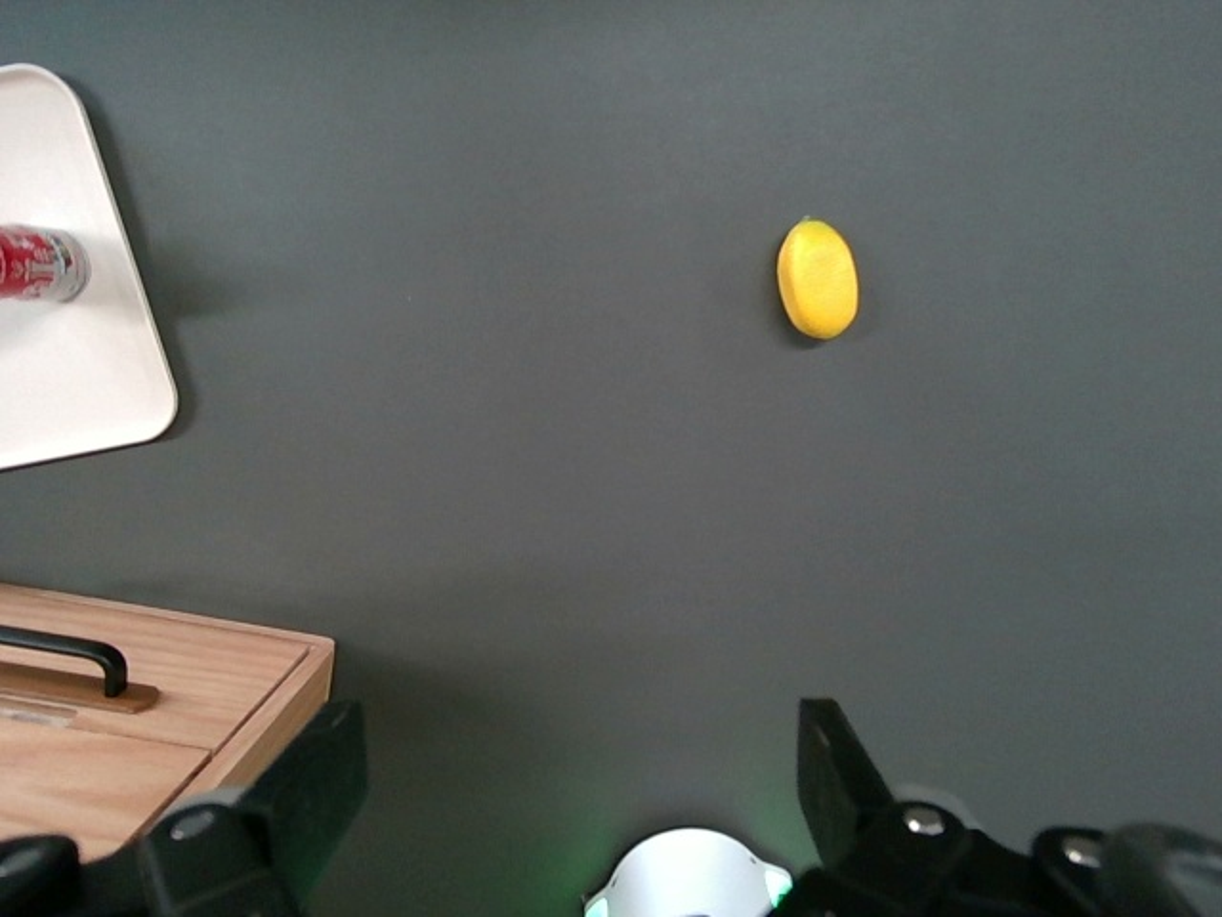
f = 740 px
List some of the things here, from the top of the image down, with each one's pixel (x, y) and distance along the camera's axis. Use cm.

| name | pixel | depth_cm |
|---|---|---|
| red soda can | [35, 264] | 47.7 |
| yellow lemon | [816, 268] | 51.1 |
| white tray | [90, 373] | 53.8 |
| wooden box | [226, 698] | 48.7 |

